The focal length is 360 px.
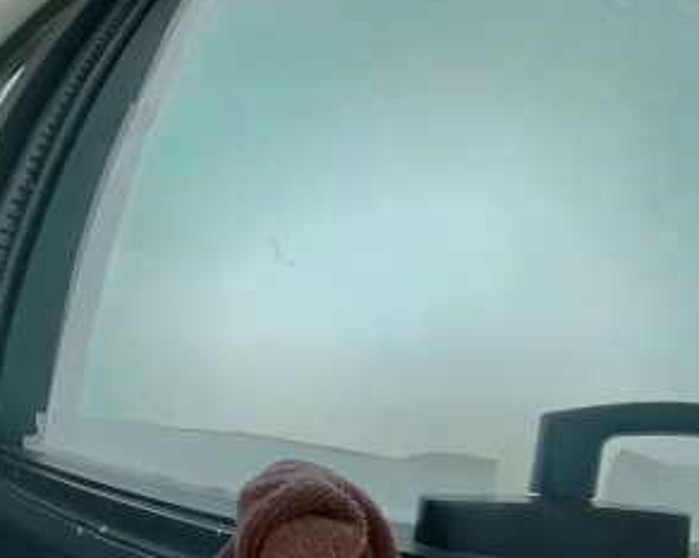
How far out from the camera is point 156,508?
130mm

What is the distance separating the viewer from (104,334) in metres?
0.26

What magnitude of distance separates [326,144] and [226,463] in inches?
9.22

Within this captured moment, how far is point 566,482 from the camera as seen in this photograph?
120mm

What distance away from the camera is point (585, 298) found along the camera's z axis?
0.19m

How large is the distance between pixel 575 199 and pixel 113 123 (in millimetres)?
441

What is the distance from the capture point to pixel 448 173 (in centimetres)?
24.1

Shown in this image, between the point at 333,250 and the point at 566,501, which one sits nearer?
the point at 566,501

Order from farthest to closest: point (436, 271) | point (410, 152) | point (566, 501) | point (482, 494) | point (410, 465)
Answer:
point (410, 152) → point (436, 271) → point (410, 465) → point (482, 494) → point (566, 501)

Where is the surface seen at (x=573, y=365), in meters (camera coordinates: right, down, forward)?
(0.115, 0.037, 0.171)

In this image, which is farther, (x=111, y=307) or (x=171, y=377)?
(x=111, y=307)

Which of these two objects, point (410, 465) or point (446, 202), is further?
point (446, 202)

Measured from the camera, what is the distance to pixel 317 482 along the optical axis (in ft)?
0.28

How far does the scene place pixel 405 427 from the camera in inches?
6.84

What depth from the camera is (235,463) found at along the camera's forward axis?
0.18 m

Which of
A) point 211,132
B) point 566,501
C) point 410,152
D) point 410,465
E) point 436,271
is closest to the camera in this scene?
point 566,501

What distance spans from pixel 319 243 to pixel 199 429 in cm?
14.2

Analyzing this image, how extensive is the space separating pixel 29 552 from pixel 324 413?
0.20 metres

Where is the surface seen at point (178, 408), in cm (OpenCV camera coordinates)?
(-11.3, 8.1, 20.9)

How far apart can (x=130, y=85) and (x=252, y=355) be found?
39.7 centimetres

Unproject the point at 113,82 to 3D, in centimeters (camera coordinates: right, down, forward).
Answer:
(-25.5, -24.4, 36.7)

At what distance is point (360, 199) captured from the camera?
0.25m

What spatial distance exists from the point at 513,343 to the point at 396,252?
84 mm
